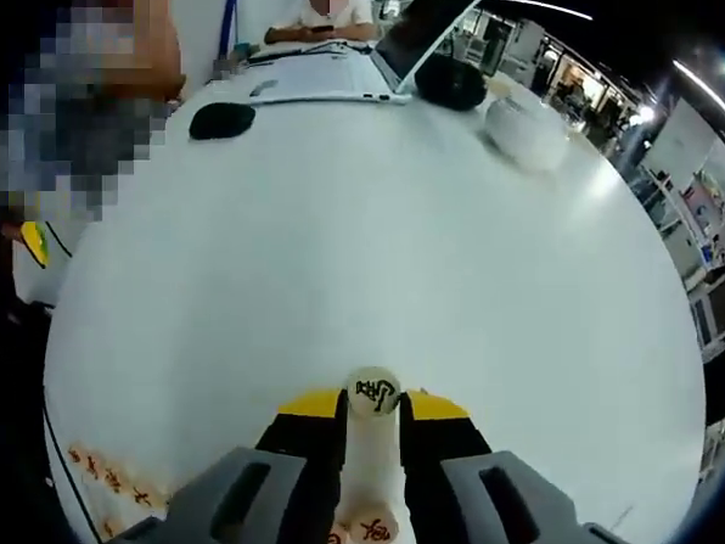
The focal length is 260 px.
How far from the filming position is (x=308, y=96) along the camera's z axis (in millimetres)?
311

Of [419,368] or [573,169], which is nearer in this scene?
[419,368]

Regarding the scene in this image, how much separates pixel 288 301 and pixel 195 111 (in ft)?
1.344

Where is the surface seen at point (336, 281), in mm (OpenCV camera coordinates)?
(-17, 6, 170)

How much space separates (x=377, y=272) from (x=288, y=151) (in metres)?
0.168

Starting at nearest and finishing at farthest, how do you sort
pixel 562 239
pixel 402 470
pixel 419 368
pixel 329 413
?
1. pixel 329 413
2. pixel 402 470
3. pixel 419 368
4. pixel 562 239

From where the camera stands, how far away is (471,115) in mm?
363

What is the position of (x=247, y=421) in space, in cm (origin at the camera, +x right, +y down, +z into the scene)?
(-6.6, 8.5, 11.8)

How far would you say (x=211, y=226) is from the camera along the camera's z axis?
18.4 cm

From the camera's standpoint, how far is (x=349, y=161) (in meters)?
0.240

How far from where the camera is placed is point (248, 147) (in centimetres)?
24.4

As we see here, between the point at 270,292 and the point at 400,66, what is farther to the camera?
the point at 400,66

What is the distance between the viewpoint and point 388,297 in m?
0.168

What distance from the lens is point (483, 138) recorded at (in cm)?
31.6

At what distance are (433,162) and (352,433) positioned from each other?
0.862 ft

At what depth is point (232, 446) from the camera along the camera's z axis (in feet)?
0.354

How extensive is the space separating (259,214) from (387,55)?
0.450m
